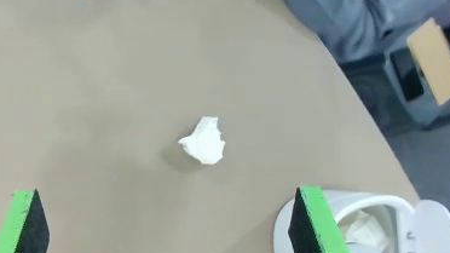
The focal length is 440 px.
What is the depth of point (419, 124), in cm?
121.7
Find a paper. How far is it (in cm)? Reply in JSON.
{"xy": [205, 144], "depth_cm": 50.5}
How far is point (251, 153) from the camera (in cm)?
55.0
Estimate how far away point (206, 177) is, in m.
0.53
